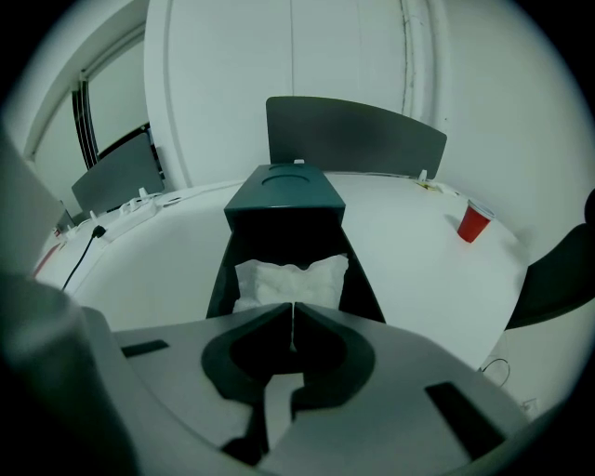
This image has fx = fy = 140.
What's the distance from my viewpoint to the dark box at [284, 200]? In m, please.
0.177 metres

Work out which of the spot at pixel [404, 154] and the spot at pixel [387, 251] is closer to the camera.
The spot at pixel [387, 251]

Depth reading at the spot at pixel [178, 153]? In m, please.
0.419 metres

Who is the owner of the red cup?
The photo cannot show this.

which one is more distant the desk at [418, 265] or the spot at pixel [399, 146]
The spot at pixel [399, 146]

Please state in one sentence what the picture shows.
The picture shows a wide-angle view past a gripper towards a dark, open box holding white, crumpled material on a white table.

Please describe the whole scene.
A gripper in the foreground faces a white table, on which a dark box with a teal top holds soft-looking white material. A red cup stands to the right, and a black plug with a cable lies to the left. Grey panels stand along the far edge of the table, in front of pale walls.

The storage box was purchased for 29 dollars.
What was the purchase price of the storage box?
29 dollars.

